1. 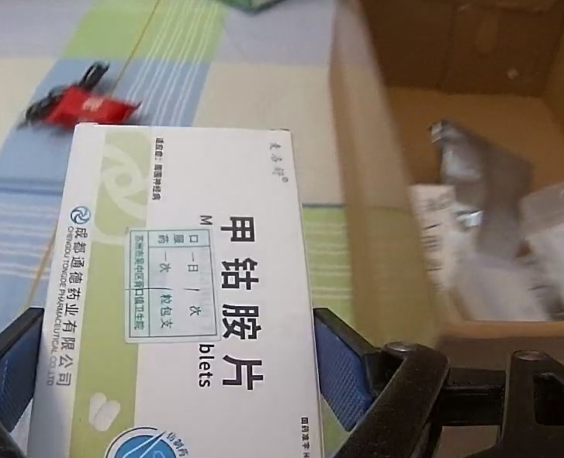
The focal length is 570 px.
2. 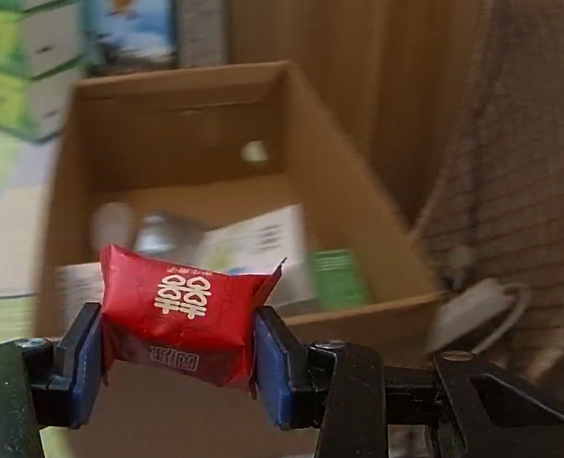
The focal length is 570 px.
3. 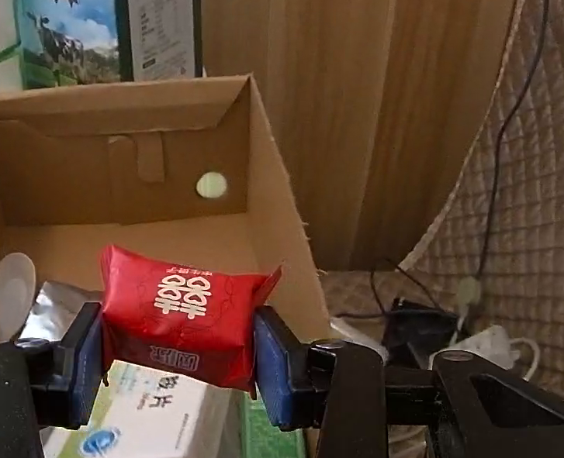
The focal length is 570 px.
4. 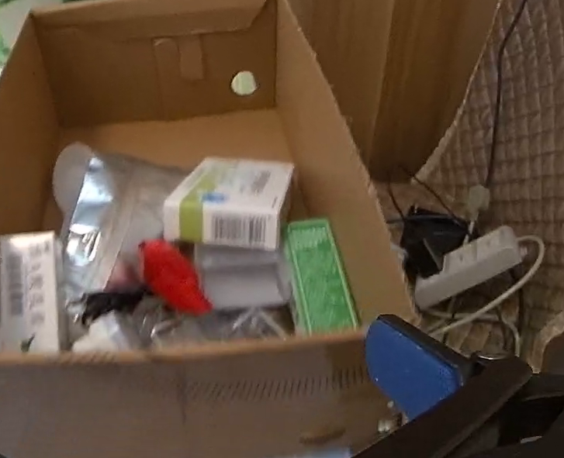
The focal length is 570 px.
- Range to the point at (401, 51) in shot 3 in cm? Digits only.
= 77.4
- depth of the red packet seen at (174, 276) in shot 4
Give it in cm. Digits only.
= 31.3
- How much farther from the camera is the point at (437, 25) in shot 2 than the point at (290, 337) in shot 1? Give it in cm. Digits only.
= 78.1
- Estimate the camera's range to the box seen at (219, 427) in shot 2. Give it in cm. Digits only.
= 31.8
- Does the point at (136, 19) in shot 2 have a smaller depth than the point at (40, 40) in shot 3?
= No.
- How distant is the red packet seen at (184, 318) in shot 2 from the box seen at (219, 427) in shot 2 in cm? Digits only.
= 20.9
